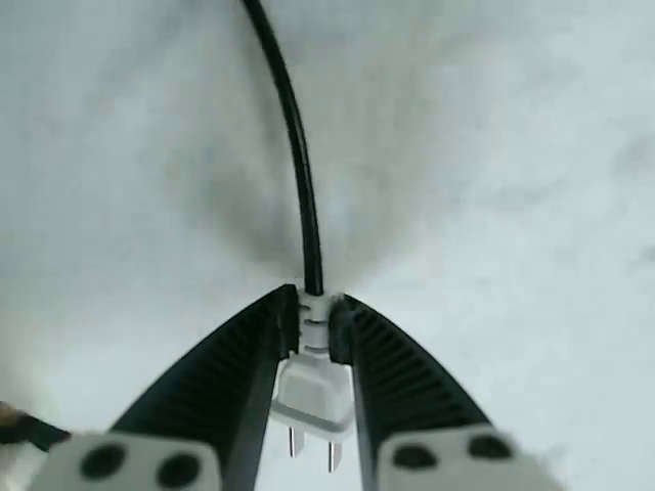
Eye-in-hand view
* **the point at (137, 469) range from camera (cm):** 7.1
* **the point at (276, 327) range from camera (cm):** 11.7
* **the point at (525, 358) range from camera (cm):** 14.8
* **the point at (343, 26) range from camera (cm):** 10.4
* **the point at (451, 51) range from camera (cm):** 10.6
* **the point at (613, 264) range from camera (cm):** 13.2
